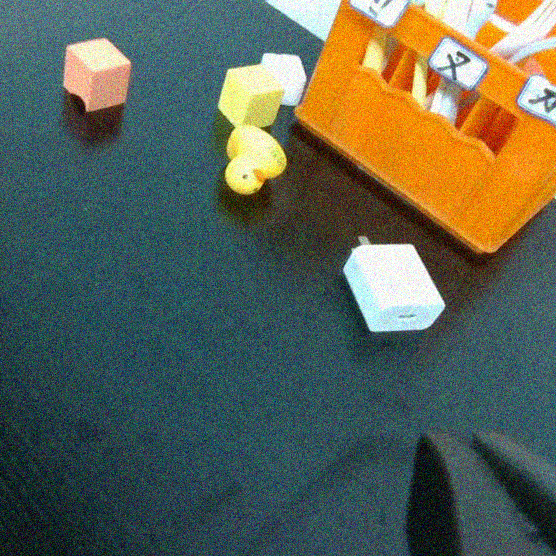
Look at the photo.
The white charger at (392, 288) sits 46.3 cm from the camera.
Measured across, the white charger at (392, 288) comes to 5.3 cm.
